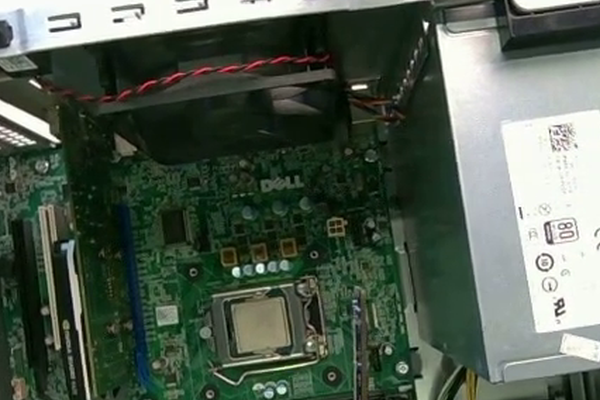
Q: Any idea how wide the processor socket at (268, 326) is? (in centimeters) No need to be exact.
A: 7 cm
